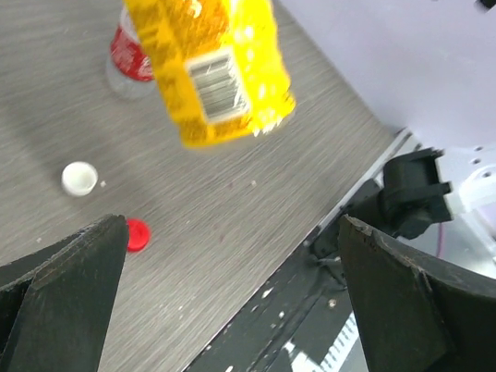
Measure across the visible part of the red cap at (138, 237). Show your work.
Real size ≈ 3.0 cm
Opposite edges: (138, 220), (139, 250)
Size in the image = √((139 - 138)² + (250 - 220)²) = 30 px
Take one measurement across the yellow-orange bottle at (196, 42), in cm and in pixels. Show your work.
Real size ≈ 6.2 cm
Opposite edges: (151, 59), (273, 15)
Size in the image = √((273 - 151)² + (59 - 15)²) = 130 px
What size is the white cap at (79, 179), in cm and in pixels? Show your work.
Real size ≈ 3.5 cm
Opposite edges: (79, 161), (79, 196)
Size in the image = 196 - 161 = 35 px
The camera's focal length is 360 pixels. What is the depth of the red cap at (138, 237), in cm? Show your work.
Depth = focal length × real size / size in the image = 360 × 3.0 / 30 = 36.0 cm
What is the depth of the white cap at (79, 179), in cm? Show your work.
Depth = focal length × real size / size in the image = 360 × 3.5 / 35 = 36.0 cm
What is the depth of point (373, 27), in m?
0.667
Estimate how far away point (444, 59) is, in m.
0.626
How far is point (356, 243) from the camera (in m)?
0.126
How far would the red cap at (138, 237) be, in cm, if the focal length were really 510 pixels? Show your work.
Depth = focal length × real size / size in the image = 510 × 3.0 / 30 = 51.0 cm
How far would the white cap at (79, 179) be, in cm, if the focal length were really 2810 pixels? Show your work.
Depth = focal length × real size / size in the image = 2810 × 3.5 / 35 = 281.0 cm
